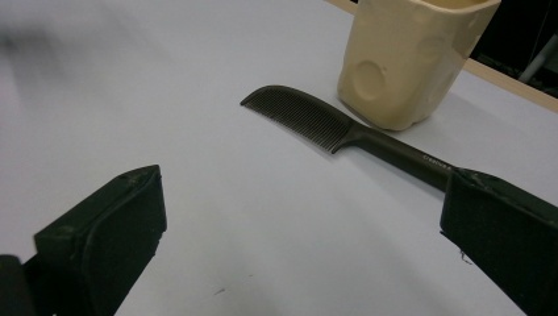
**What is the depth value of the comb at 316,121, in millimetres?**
roughly 255mm

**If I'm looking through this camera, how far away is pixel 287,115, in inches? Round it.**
roughly 10in

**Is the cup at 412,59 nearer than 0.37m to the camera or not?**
yes

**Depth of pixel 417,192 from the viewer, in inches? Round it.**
roughly 9in

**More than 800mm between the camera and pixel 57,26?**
no

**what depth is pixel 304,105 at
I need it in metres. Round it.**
roughly 0.27m

